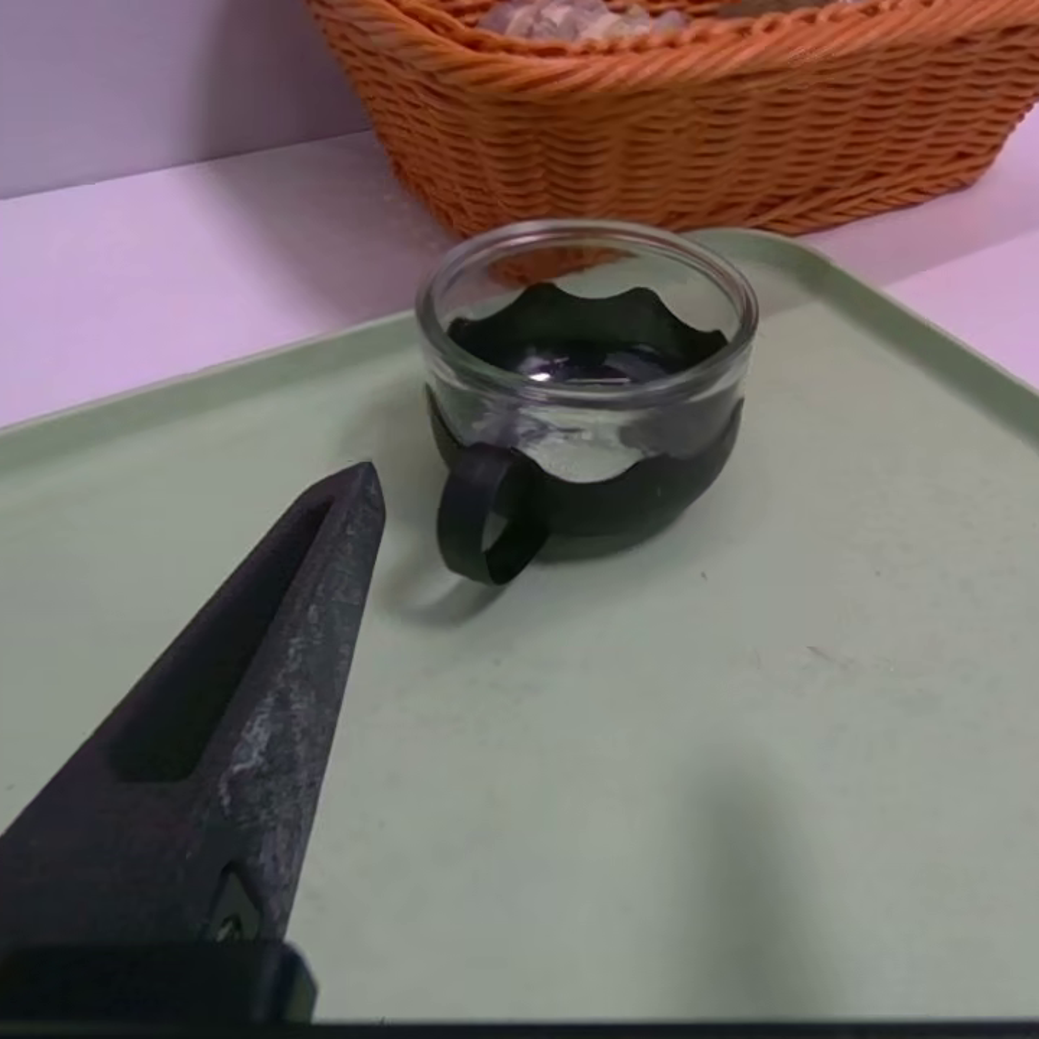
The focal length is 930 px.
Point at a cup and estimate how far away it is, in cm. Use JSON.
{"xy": [589, 388], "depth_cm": 18.9}
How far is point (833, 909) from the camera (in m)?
0.167
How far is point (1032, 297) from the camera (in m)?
0.335
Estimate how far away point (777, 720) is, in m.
0.195
